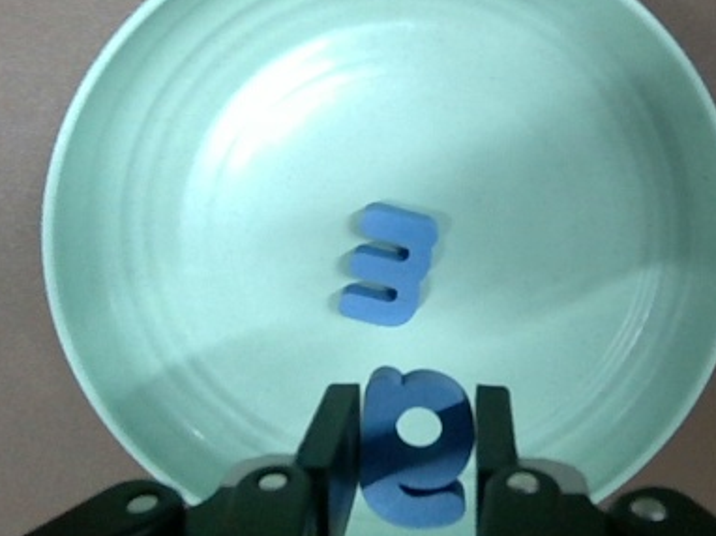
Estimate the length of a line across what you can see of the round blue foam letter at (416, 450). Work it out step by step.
True size ≈ 3.2 cm
Endpoints: (414, 527), (420, 370)
Apparent size = √((420 - 414)² + (527 - 370)²) = 157 px
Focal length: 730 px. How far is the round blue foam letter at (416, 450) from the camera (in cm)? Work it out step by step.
Distance from the camera = focal length × true size / apparent size = 730 × 3.2 / 157 = 14.9 cm
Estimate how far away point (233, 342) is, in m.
0.231
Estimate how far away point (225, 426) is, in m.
0.233
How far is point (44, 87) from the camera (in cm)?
21.6
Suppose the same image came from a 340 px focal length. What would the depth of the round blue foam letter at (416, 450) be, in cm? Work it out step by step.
Distance from the camera = focal length × true size / apparent size = 340 × 3.2 / 157 = 6.9 cm
